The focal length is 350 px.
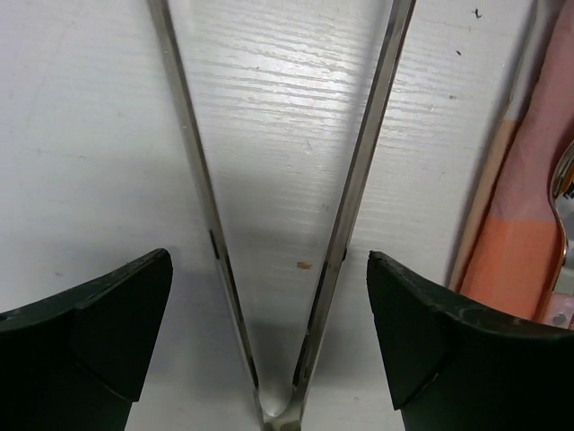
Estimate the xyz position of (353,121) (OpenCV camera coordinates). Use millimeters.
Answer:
(32, -43, 155)

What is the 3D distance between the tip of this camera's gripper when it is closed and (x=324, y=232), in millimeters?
32

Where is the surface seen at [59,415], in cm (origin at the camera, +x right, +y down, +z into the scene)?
(-4.9, 4.4, 7.8)

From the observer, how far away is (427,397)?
8.7cm

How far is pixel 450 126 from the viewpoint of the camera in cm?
15.7

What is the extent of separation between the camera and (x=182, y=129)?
153mm

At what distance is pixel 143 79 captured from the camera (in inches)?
5.84

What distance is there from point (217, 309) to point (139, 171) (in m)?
0.074

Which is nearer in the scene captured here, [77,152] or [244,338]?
[77,152]

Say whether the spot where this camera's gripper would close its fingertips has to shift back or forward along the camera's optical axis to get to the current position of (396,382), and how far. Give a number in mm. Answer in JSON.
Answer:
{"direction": "back", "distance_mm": 39}

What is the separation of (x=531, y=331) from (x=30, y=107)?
0.188 meters

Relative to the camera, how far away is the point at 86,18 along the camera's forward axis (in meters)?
0.143

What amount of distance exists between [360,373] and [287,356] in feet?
0.128

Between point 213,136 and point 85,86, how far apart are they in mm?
57

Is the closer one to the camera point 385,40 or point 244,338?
point 385,40

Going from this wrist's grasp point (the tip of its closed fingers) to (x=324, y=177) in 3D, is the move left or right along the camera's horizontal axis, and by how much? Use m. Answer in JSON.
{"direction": "right", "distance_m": 0.025}

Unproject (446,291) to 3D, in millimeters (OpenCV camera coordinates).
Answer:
(46, 20, 97)

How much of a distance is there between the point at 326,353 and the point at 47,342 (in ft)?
0.441

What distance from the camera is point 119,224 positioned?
160 millimetres

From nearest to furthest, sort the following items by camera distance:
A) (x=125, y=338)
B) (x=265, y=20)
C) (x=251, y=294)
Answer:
(x=125, y=338) → (x=265, y=20) → (x=251, y=294)

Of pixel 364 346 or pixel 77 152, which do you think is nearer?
pixel 77 152

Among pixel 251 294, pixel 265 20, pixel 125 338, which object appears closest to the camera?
pixel 125 338

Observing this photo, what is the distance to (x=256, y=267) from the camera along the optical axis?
16.7 centimetres

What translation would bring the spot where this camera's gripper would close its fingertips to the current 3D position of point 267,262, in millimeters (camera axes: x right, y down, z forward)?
(-1, 4, 17)

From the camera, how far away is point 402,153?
0.159m

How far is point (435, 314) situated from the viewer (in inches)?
3.24

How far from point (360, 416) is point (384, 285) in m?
0.103
